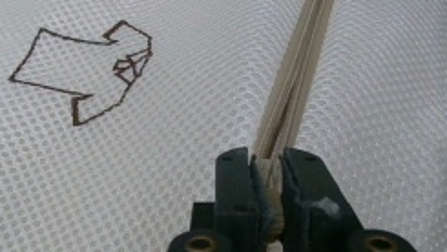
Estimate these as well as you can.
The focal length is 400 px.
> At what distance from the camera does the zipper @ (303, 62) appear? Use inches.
around 7.5 inches
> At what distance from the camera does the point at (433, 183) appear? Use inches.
around 6.3 inches
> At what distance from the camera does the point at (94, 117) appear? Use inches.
around 7.0 inches
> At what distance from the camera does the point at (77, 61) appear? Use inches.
around 7.7 inches
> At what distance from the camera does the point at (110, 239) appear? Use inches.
around 5.8 inches
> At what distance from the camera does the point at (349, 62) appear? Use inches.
around 7.4 inches
